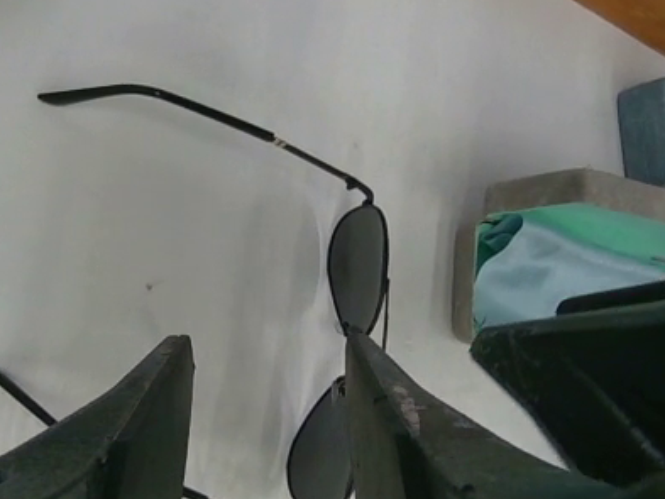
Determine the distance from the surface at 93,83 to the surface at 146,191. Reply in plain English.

It's about 51 mm.

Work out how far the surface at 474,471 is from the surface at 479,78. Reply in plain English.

About 340 mm, straight-line.

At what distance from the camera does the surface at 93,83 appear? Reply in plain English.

It's roughly 274 mm from the lens.

